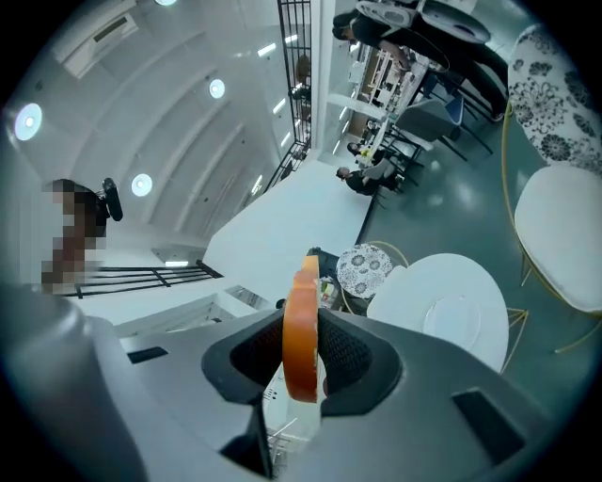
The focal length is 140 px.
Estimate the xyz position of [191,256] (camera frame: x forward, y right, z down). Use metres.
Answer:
(4.659, -4.266, 0.656)

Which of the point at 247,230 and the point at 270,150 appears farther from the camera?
the point at 270,150

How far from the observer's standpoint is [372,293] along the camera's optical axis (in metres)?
0.932

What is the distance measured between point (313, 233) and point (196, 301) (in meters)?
2.638

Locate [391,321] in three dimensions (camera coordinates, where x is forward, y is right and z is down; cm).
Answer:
(40.1, 31.2, 28.3)

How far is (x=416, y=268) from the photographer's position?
408 millimetres

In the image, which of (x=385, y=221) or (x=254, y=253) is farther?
(x=254, y=253)

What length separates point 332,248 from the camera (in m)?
3.113

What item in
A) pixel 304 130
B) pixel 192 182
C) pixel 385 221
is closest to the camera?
pixel 385 221

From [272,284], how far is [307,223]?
5.336 feet

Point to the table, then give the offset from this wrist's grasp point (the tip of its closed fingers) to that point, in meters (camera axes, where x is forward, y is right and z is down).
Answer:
(418, 278), offset (0.273, 0.390, 0.074)

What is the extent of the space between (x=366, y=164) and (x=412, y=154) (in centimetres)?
96.9

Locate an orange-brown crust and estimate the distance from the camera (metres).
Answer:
(302, 324), 0.082 metres

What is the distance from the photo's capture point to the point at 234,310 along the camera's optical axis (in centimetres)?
236.7

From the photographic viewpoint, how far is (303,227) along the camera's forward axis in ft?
10.682

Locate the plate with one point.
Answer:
(454, 313)

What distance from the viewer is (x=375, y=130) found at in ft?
14.093

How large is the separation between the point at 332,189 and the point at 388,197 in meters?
1.379

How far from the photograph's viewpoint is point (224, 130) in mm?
4053

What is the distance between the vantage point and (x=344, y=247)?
3.104 meters
